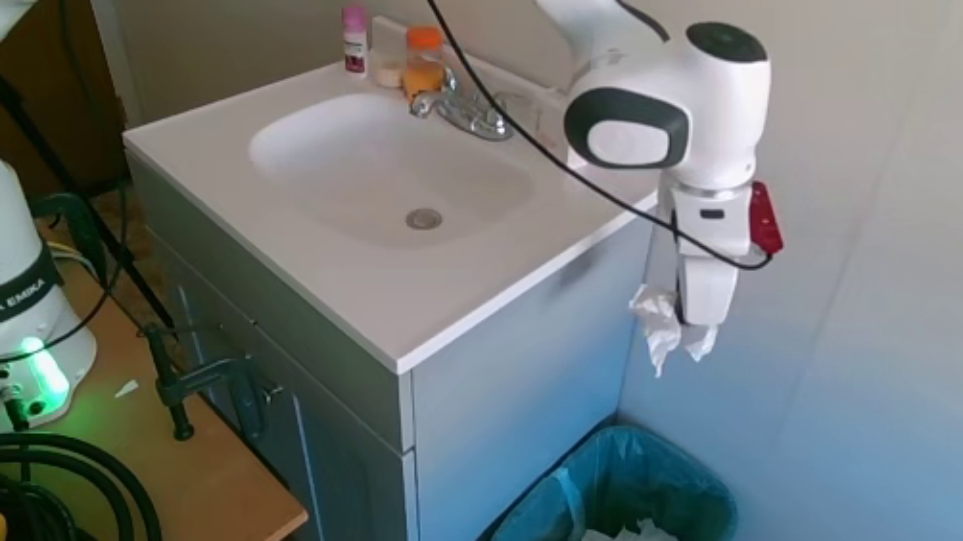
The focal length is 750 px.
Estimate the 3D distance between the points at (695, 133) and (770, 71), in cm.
7.8
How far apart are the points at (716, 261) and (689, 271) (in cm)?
2.5
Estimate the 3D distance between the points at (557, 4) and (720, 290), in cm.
30.2
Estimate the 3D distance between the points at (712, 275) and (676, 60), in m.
0.195
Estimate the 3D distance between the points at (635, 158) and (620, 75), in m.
0.072
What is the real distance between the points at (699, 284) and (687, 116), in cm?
15.7
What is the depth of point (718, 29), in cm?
63.2
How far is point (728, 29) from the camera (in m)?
0.635
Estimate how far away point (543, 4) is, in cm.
69.7
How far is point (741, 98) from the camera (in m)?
0.622
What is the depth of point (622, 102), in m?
0.629
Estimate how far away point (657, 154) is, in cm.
64.5
